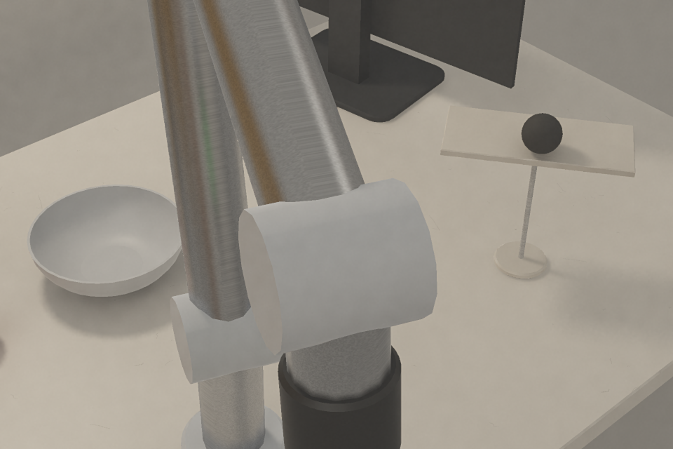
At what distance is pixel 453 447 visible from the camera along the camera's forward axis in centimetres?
113.1

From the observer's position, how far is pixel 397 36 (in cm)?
157.7

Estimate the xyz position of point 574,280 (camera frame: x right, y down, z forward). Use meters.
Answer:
(0.274, 0.065, 1.326)

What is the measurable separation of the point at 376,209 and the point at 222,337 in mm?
413

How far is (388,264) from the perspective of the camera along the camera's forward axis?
1.884ft

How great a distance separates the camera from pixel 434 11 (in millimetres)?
1515

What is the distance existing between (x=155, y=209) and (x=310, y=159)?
787 mm

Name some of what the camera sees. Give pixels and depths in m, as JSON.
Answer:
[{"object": "monitor", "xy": [418, 29], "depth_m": 1.547}]

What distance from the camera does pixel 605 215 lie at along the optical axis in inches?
55.98

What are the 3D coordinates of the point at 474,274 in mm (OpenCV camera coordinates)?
(160, 58, 1332)

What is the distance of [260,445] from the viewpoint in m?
1.08

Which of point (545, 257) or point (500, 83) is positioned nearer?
point (545, 257)

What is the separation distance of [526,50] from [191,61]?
96.2 centimetres

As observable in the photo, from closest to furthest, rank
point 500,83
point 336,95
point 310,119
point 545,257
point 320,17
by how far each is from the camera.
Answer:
point 310,119
point 545,257
point 500,83
point 336,95
point 320,17

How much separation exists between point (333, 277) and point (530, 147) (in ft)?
2.21

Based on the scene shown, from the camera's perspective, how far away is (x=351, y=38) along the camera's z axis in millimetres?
1596

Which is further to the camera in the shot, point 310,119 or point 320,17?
point 320,17

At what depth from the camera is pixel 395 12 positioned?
1.56 meters
